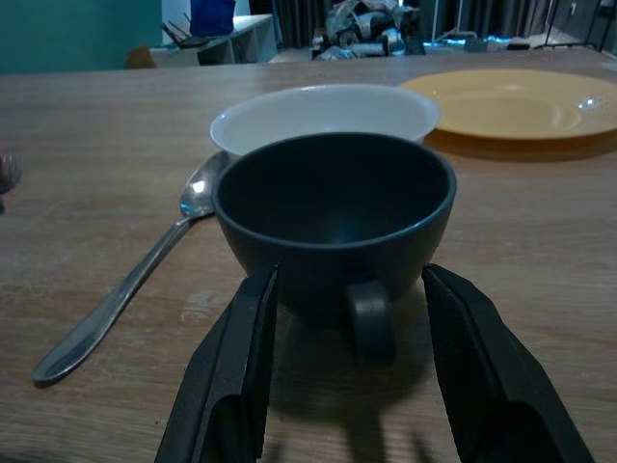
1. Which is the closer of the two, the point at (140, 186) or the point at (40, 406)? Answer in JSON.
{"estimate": "point at (40, 406)"}
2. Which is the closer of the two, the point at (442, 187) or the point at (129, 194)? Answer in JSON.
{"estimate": "point at (442, 187)"}
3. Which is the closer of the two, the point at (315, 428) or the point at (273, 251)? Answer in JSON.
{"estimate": "point at (273, 251)"}
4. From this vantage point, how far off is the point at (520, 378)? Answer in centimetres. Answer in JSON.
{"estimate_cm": 6.9}
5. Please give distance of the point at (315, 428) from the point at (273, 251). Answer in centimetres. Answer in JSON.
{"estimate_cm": 7.0}
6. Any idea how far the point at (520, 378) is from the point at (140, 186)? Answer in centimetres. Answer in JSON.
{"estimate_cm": 31.0}
